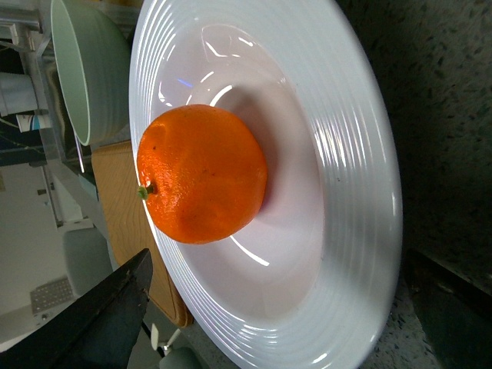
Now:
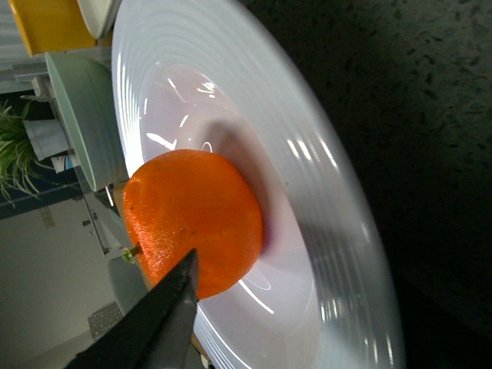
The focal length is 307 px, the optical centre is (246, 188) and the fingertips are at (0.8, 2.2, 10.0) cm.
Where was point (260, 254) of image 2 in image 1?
[258, 211]
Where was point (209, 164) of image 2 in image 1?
[230, 120]
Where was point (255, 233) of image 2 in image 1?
[260, 188]
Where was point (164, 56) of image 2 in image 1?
[206, 12]
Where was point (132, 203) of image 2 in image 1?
[155, 143]
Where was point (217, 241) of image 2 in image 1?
[231, 187]
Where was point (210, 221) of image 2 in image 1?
[228, 166]
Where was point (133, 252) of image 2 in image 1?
[148, 190]
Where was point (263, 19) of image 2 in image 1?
out of view
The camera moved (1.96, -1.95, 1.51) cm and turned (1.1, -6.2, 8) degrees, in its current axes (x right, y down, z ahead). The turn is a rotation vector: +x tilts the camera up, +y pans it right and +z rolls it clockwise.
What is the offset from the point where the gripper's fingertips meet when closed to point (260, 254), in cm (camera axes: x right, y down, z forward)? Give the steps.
Same point in image 1: (258, 211)
Lens distortion: small
With the camera's turn undone = (258, 211) rotated by (-1.1, 6.2, -8) degrees = (295, 213)
Shift in y = 213 − 254 = -41 px
Pixels from centre = 213 − 188 = 25 px
Depth = (focal length × move down − pixels from centre × move ahead) ÷ shift = (307 × (-1.95) − 25 × 1.51) ÷ (-41) = (-598.65 − 37.75) ÷ (-41) = -636.4 ÷ (-41) = 15.5 cm
Right of the camera = (x − centre x) × depth ÷ focal length = (260 − 246) × 15.5 ÷ 307 = 0.7 cm
Down from the camera = (y − centre y) × depth ÷ focal length = (254 − 188) × 15.5 ÷ 307 = 3.3 cm
Offset = (right, down, depth) − fingertips = (0.7, 3.3, 15.5) − (0.8, 2.2, 10.0) = (-0.1, 1.1, 5.5) cm
If I closed now, would that point be between the fingertips? no
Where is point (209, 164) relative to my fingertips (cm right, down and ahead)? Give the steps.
Same point in image 1: (230, 120)
Lens distortion: small
With the camera's turn undone = (230, 120) rotated by (-1.1, 6.2, -8) degrees = (254, 127)
Shift in x = 254 − 209 = 45 px
Pixels from centre = 254 − 246 = 8 px
Depth = (focal length × move right − pixels from centre × move ahead) ÷ shift = (307 × 1.96 − 8 × 1.51) ÷ 45 = (601.72 − 12.08) ÷ 45 = 589.64 ÷ 45 = 13.1 cm
Right of the camera = (x − centre x) × depth ÷ focal length = (209 − 246) × 13.1 ÷ 307 = -1.6 cm
Down from the camera = (y − centre y) × depth ÷ focal length = (164 − 188) × 13.1 ÷ 307 = -1.0 cm
Offset = (right, down, depth) − fingertips = (-1.6, -1.0, 13.1) − (0.8, 2.2, 10.0) = (-2.4, -3.2, 3.1) cm
If I closed now, would that point be between the fingertips? no
